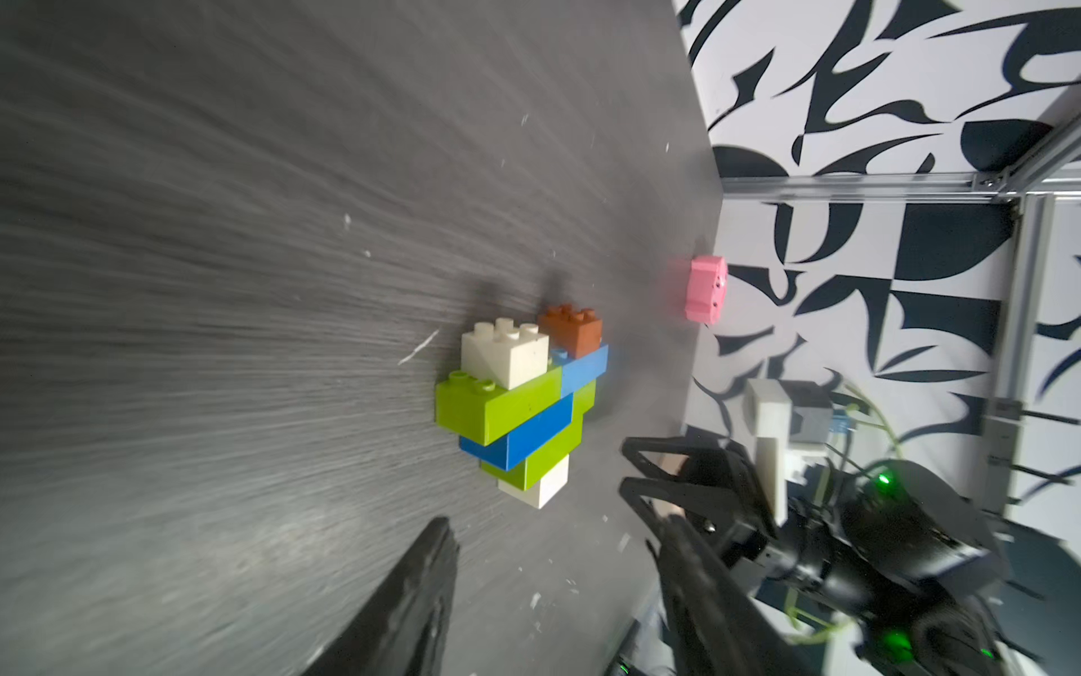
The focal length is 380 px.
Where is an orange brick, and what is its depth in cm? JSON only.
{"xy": [572, 329], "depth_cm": 22.0}
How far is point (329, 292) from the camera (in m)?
0.128
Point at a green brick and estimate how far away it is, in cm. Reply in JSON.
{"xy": [478, 409], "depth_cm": 16.1}
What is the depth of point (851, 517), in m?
0.259
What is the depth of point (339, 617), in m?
0.151
